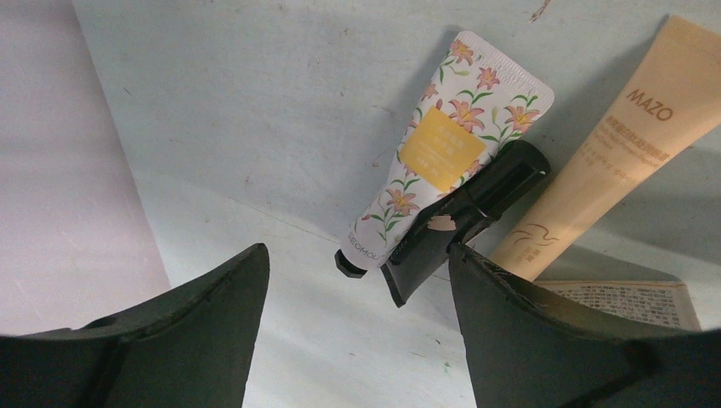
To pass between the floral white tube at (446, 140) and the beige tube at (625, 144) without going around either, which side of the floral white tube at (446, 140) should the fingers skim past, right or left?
Right.
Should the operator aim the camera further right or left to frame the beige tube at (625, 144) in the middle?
Right.
